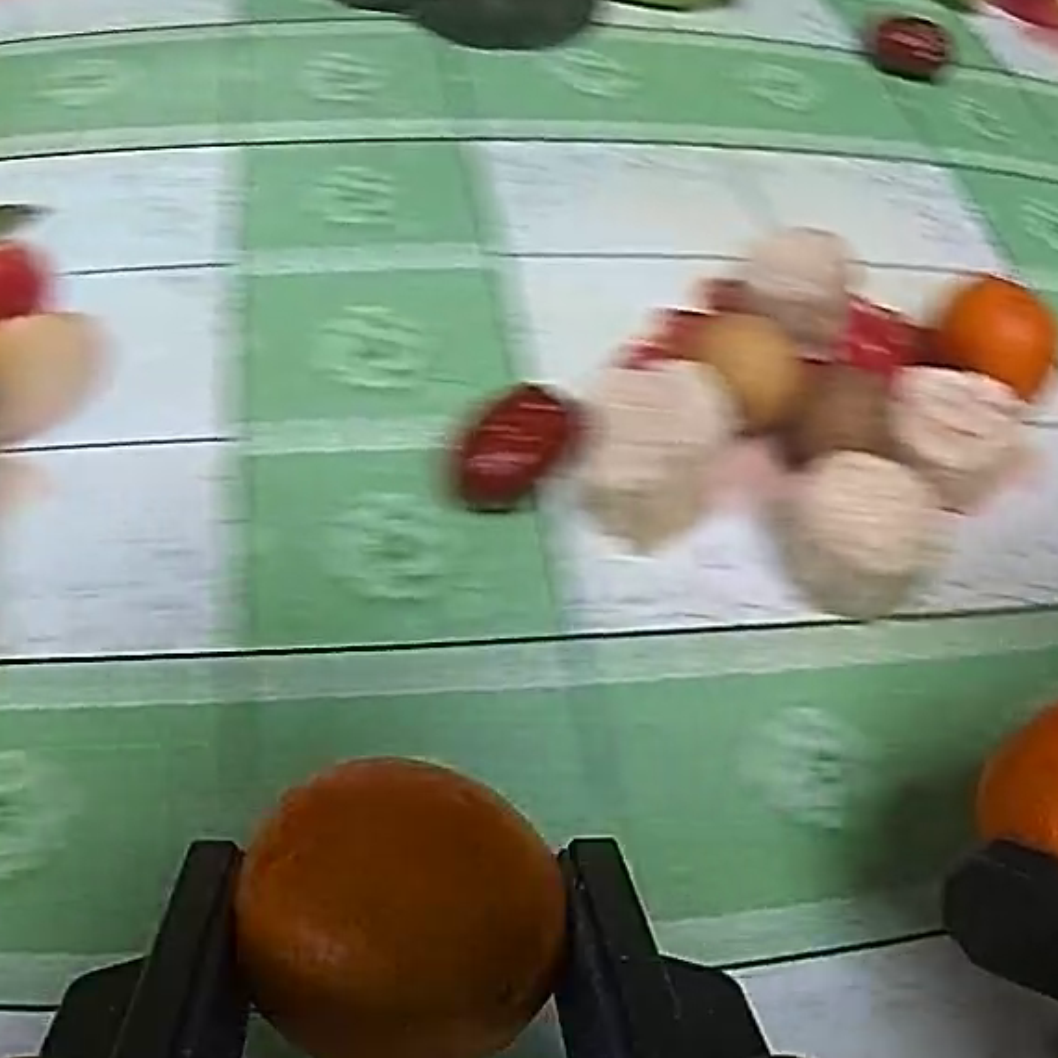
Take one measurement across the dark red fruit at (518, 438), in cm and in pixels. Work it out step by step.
Real size ≈ 2.8 cm
Opposite edges: (454, 500), (564, 395)
Size in the image = sqrt((564 - 454)^2 + (500 - 395)^2) = 152 px
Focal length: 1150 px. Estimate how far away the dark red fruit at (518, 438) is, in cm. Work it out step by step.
Depth = focal length * real size / size in the image = 1150 * 2.8 / 152 = 21.2 cm
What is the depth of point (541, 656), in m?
0.194
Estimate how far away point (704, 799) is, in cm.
18.0
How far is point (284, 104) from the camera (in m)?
0.277
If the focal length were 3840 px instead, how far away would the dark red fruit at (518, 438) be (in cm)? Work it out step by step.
Depth = focal length * real size / size in the image = 3840 * 2.8 / 152 = 70.7 cm
